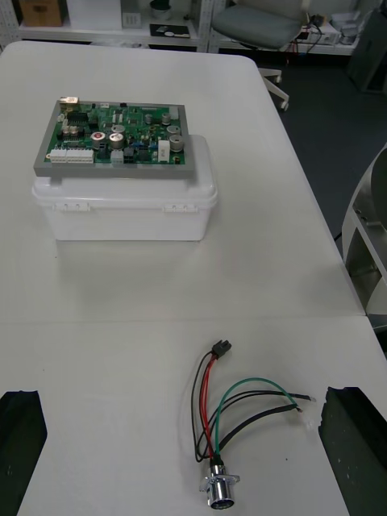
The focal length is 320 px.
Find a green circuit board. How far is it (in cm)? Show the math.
Location: (80, 122)
Edges: (53, 131), (170, 134)
Size in pixels = √((170 - 53)² + (134 - 131)²) = 117 px
Actual size ≈ 16.0 cm
Distance from the camera = focal length · actual size / size in pixels = 320 · 16.0 / 117 = 43.8 cm
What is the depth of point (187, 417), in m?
0.359
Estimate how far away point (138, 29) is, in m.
2.430
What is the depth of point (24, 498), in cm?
30.3
